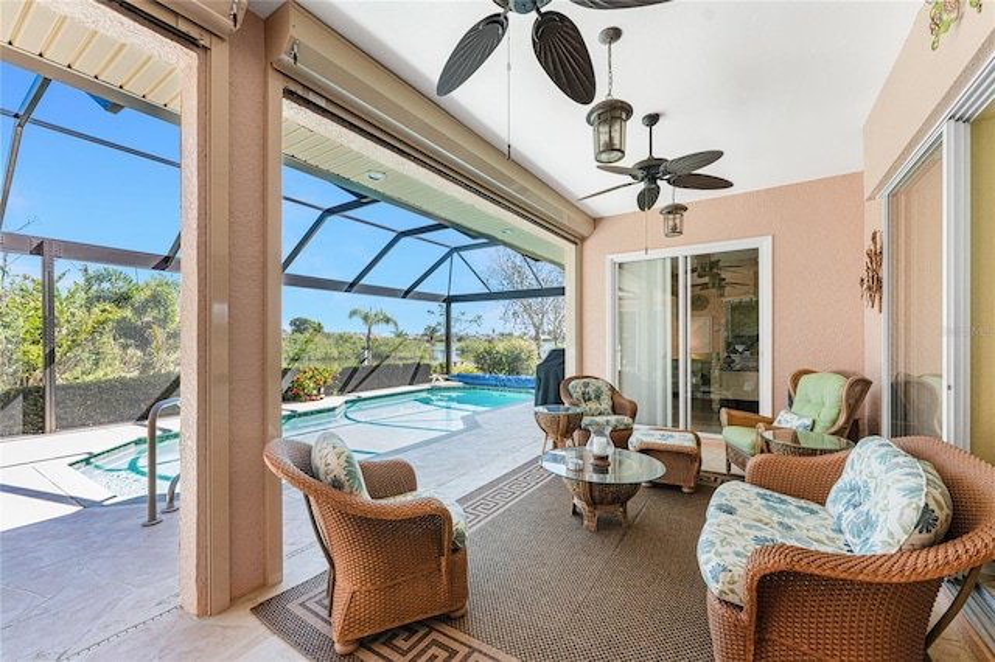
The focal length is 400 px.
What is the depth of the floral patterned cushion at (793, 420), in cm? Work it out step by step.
Endpoints: (776, 416), (812, 425)
True size: about 32.0 cm
Size in the image = sqrt((812 - 776)^2 + (425 - 416)^2) = 37 px
Depth = focal length * true size / size in the image = 400 * 32.0 / 37 = 345.9 cm
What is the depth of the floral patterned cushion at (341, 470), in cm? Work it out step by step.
Endpoints: (323, 433), (367, 500)
True size: about 32.5 cm
Size in the image = sqrt((367 - 323)^2 + (500 - 433)^2) = 80 px
Depth = focal length * true size / size in the image = 400 * 32.5 / 80 = 162.5 cm
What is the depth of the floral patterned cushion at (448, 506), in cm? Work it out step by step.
Endpoints: (397, 495), (464, 546)
True size: about 37.0 cm
Size in the image = sqrt((464 - 397)^2 + (546 - 495)^2) = 84 px
Depth = focal length * true size / size in the image = 400 * 37.0 / 84 = 176.2 cm
